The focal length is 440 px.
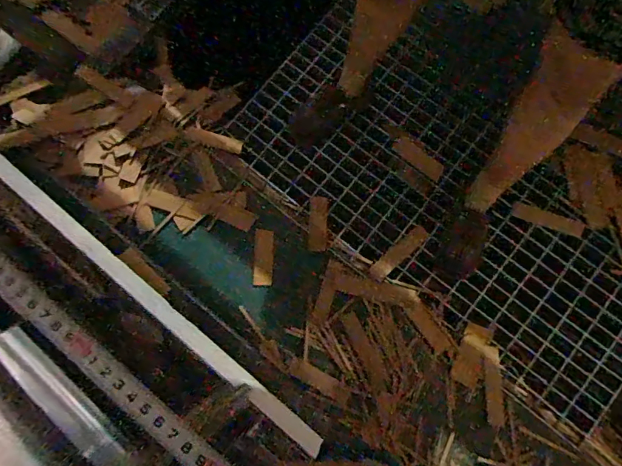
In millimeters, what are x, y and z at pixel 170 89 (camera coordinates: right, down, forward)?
(-363, -372, 1141)

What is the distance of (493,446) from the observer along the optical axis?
913 millimetres

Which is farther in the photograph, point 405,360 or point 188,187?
point 188,187

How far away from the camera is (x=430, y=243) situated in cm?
101.7

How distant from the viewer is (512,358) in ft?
3.169

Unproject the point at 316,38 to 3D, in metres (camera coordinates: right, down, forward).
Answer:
(0.014, -0.488, 1.097)

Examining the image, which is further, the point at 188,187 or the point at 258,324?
the point at 188,187

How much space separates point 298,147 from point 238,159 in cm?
15.2

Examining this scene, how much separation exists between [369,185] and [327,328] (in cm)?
35.1

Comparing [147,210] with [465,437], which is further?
[147,210]

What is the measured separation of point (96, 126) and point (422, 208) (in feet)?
2.702

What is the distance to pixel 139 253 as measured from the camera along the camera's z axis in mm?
1044

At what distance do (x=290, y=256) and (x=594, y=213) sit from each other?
2.242ft

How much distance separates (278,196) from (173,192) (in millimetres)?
262

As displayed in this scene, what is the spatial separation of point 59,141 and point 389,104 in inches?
30.86

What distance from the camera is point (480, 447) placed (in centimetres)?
91.6

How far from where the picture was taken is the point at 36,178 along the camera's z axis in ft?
3.271

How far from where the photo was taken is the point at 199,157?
1.106m

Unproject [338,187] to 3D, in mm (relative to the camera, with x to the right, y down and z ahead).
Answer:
(68, -111, 1066)

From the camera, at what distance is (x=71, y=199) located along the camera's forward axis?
3.408 ft

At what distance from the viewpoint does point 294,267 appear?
103.1cm
